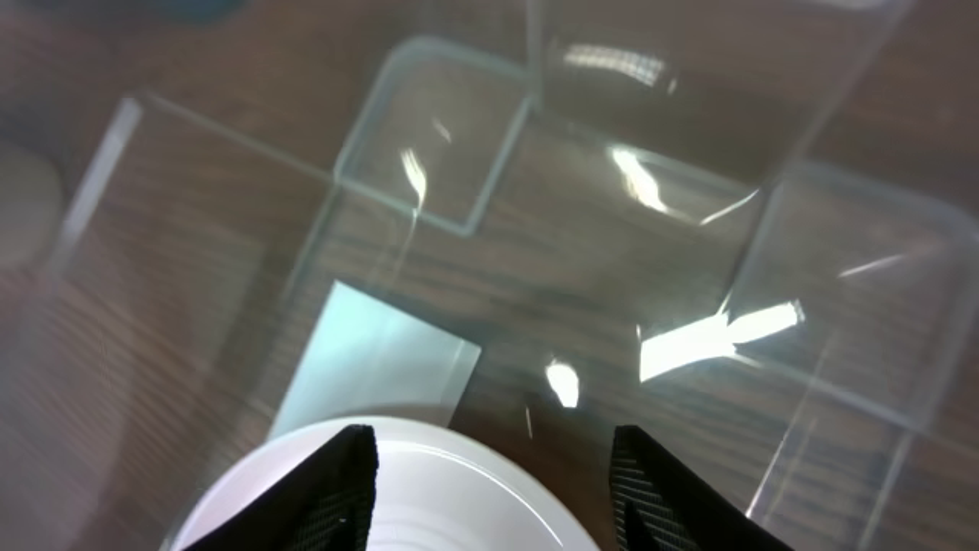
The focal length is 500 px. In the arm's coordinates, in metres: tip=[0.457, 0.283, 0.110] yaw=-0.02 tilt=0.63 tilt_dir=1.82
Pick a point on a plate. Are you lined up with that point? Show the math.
Plate: at (461, 499)
Going straight down, the gripper lands at: (536, 407)
Gap right in the picture ≈ -0.026 m
Gap up in the picture ≈ -0.033 m
Picture right, in the arm's axes = (cos(yaw), sin(yaw)) = (cos(-0.02), sin(-0.02)) = (1.000, -0.020)
Picture up, in the arm's axes = (-sin(yaw), cos(yaw)) = (0.020, 1.000)
Move = gap right × picture right + gap up × picture up = -0.026 × (1.000, -0.020) + (-0.033) × (0.020, 1.000) = (-0.027, -0.032) m
New position = tip + move = (0.457, 0.283) + (-0.027, -0.032) = (0.430, 0.251) m
Distance to move = √((-0.027)² + (-0.032)²) = 0.042 m
Lined up (within 0.02 m)? 0.042 ≥ 0.02, so no
